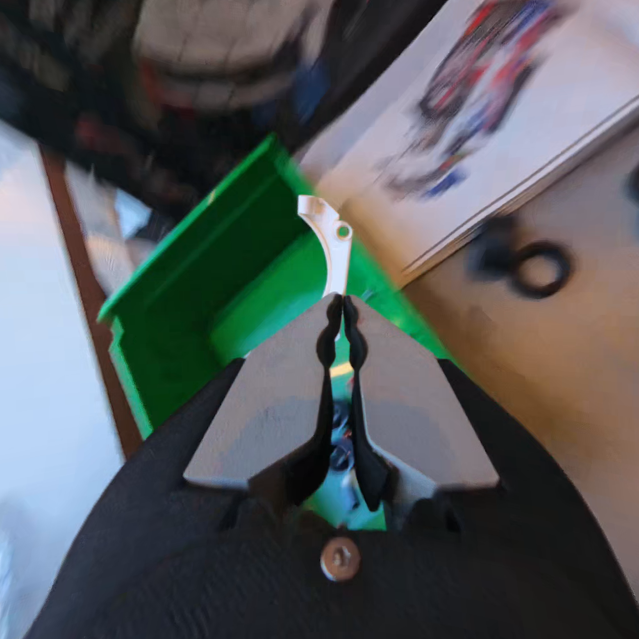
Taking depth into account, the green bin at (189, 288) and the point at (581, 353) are 34.6 cm apart.
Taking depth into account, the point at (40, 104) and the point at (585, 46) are 39.9 cm apart.
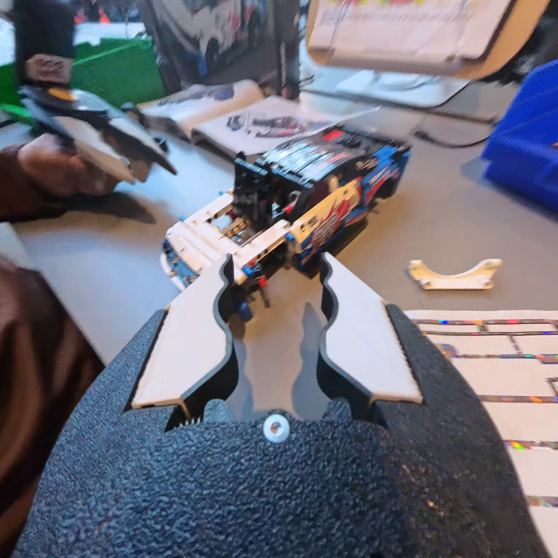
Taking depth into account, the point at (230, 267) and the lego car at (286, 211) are 11.1 cm apart.
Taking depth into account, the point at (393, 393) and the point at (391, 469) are 2.1 cm apart.
